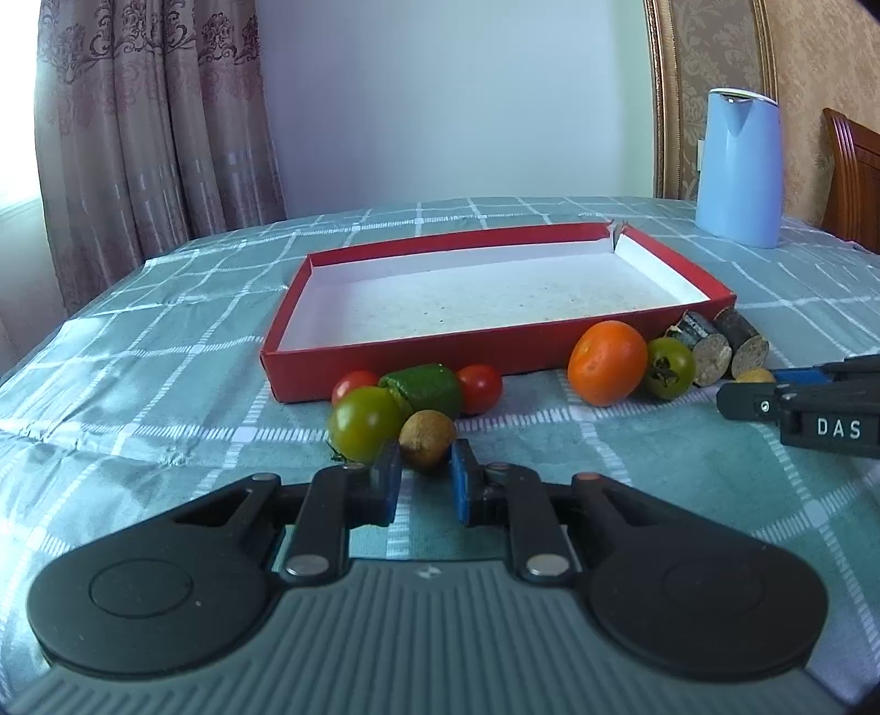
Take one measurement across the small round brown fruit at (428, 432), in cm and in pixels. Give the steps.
Real size ≈ 2.3 cm
Edges: (413, 468), (438, 411)
Size in pixels = sqrt((438 - 413)^2 + (468 - 411)^2) = 62 px
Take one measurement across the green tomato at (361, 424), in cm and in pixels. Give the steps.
Real size ≈ 3.5 cm
Edges: (335, 449), (392, 396)
Size in pixels = sqrt((392 - 335)^2 + (449 - 396)^2) = 78 px
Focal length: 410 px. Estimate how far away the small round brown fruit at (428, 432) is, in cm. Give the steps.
Distance from the camera = focal length * real size / size in pixels = 410 * 2.3 / 62 = 15.2 cm
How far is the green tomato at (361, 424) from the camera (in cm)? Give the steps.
Distance from the camera = focal length * real size / size in pixels = 410 * 3.5 / 78 = 18.4 cm
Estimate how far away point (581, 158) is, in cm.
104.6
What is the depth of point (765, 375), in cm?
16.5
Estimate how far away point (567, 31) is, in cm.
85.6
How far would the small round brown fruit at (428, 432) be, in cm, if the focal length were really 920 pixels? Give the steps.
Distance from the camera = focal length * real size / size in pixels = 920 * 2.3 / 62 = 34.1 cm
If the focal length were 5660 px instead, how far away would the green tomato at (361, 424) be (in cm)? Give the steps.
Distance from the camera = focal length * real size / size in pixels = 5660 * 3.5 / 78 = 254.0 cm
